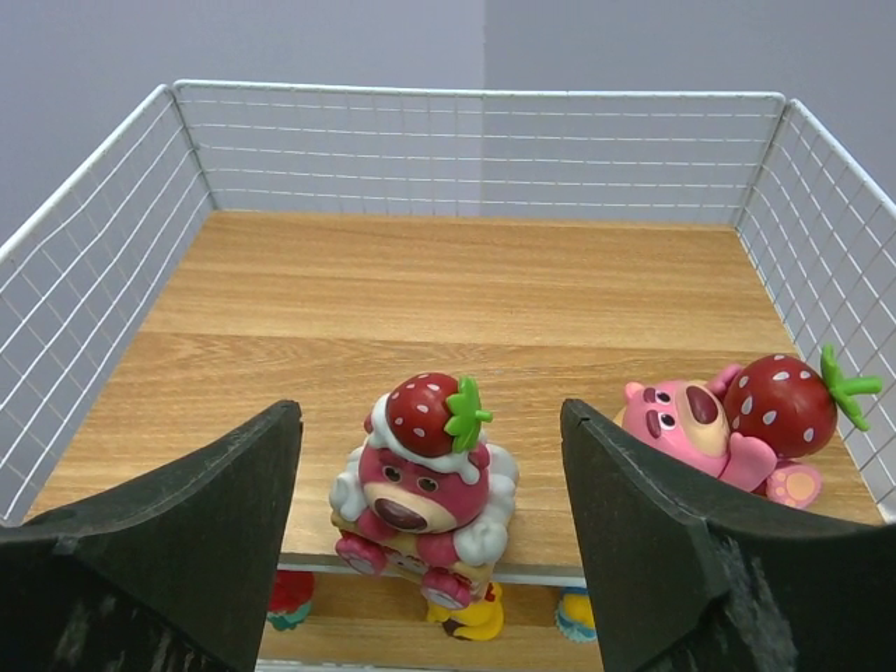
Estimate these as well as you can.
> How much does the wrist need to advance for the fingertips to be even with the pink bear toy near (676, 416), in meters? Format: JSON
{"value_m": 0.009}
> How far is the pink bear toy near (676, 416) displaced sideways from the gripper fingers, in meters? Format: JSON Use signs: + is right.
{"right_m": 0.076}
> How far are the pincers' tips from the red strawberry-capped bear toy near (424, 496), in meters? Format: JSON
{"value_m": 0.023}
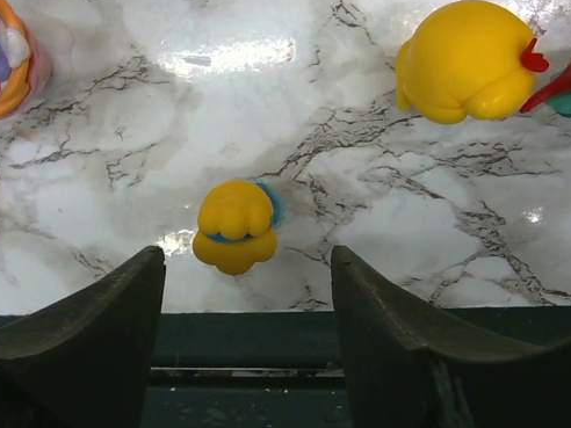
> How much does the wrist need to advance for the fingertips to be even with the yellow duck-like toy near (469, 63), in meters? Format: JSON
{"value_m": 0.027}
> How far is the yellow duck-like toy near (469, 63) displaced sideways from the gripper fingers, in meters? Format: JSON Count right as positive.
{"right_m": 0.062}
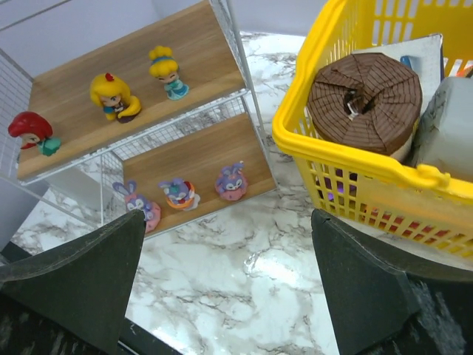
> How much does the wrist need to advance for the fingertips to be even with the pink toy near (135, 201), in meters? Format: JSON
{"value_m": 0.220}
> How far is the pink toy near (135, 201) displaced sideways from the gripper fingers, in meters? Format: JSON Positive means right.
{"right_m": -0.174}
